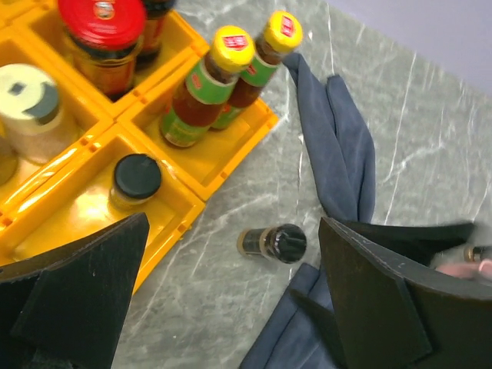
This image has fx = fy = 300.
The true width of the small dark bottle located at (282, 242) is 3cm.
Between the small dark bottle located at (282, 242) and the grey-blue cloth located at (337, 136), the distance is 26cm.
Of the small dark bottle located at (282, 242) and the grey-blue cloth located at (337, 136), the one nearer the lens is the small dark bottle.
